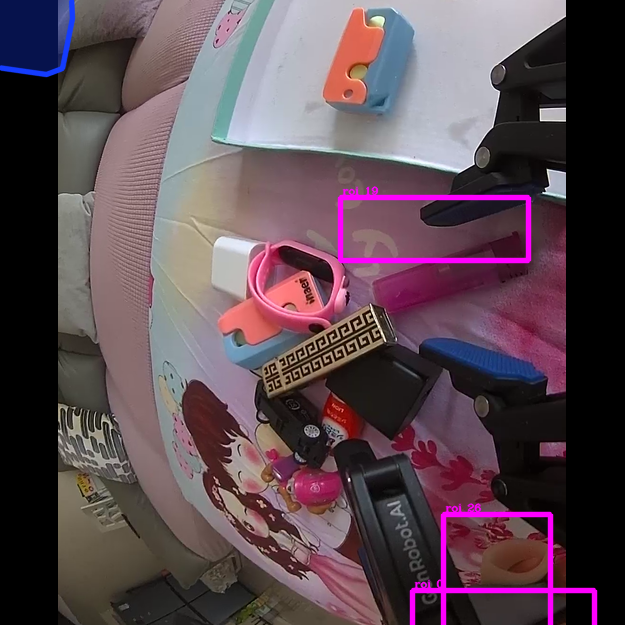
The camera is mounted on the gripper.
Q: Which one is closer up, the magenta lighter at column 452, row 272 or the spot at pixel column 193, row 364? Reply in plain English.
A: It looks like the magenta lighter at column 452, row 272 is nearer.
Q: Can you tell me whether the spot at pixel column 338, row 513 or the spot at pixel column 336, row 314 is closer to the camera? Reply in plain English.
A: The spot at pixel column 336, row 314, by the look of it.
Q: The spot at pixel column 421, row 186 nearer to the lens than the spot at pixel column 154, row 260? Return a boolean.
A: True
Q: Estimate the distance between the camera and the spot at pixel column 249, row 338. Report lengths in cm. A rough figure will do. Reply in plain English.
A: Depth: 17 centimeters.
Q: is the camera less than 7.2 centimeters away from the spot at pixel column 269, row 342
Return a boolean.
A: False
